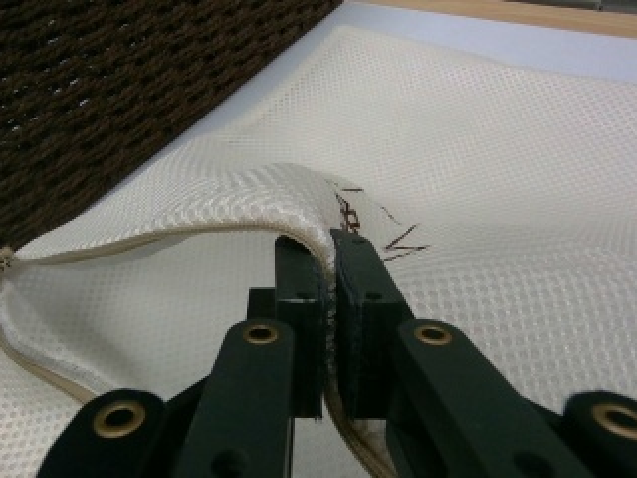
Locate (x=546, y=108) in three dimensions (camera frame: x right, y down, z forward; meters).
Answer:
(0.134, -0.077, 0.267)

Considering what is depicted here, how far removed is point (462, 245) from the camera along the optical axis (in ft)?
0.667

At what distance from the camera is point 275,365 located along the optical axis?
0.209ft

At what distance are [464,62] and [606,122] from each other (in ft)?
0.308

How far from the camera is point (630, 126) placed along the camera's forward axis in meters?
0.250

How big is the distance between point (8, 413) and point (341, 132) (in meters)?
0.219

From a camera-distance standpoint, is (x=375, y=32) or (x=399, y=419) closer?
(x=399, y=419)

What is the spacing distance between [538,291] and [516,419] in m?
0.139

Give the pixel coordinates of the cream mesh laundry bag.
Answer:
[556,158]

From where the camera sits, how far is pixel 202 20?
0.263 meters

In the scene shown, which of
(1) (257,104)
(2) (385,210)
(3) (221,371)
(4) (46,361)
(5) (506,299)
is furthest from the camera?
(1) (257,104)

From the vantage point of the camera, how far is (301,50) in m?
0.347

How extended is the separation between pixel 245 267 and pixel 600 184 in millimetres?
182

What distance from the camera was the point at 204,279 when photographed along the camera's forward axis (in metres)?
0.200

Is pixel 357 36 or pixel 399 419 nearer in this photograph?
pixel 399 419

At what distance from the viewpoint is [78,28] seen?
20.0cm

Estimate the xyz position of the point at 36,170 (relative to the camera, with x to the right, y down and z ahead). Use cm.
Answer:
(-14.4, -3.5, 20.8)

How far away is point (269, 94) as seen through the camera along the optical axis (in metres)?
0.308
